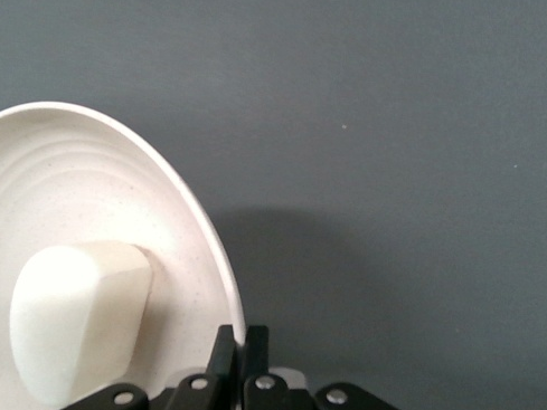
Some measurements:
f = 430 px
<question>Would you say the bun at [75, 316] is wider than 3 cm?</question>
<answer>yes</answer>
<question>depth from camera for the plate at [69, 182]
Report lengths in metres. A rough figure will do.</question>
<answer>0.19 m</answer>
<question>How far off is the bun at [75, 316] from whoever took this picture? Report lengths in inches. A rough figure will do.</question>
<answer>6 in</answer>
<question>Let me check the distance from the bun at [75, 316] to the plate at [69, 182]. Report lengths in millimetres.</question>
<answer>62 mm</answer>
